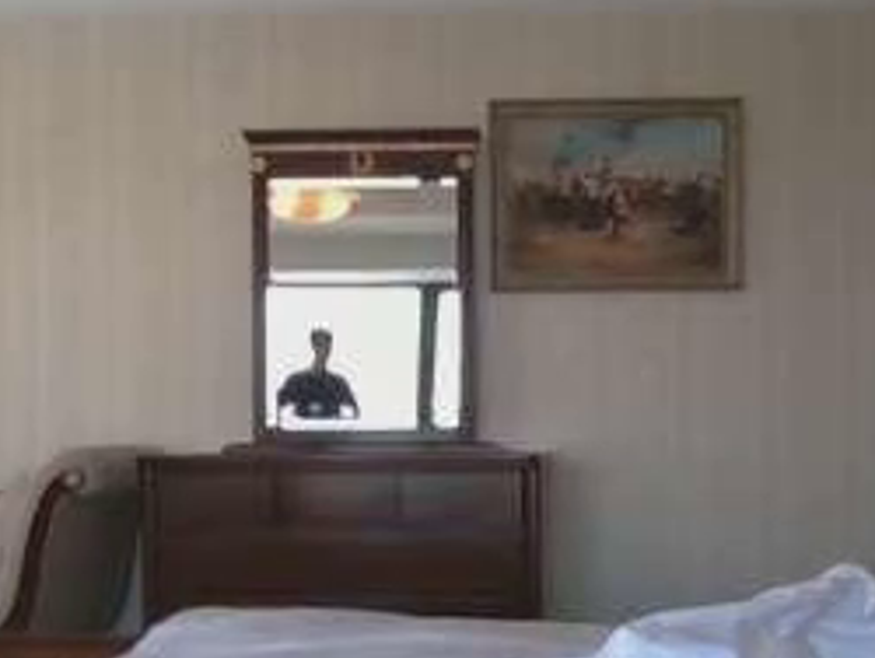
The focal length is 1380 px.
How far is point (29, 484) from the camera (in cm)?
377.3
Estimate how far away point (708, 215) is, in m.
4.351
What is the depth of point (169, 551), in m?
3.936
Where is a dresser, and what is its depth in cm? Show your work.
Pixel: (400, 530)
Edges: (145, 532), (537, 532)
Size in the image = 537 − 145 = 392 px
Physical size ≈ 112.3 cm
Distance = focal length × physical size ÷ size in the image = 1380 × 112.3 ÷ 392 = 395.3 cm
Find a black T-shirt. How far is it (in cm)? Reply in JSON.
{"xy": [316, 393], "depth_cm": 435.7}
